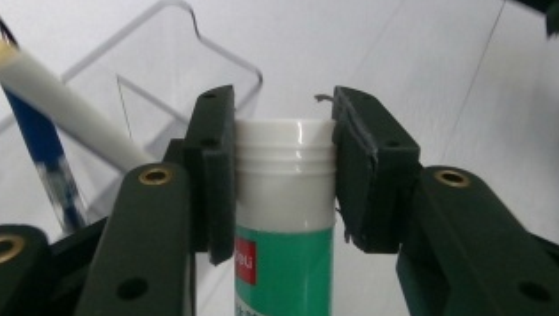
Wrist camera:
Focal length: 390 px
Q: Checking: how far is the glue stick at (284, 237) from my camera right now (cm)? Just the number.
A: 9.9
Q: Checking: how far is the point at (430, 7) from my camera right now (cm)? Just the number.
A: 40.3
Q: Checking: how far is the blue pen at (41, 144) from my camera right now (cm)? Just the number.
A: 14.2
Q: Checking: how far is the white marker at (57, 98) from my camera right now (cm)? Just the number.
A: 13.2
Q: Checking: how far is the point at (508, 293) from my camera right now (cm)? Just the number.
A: 5.4
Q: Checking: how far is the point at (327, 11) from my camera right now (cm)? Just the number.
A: 36.6
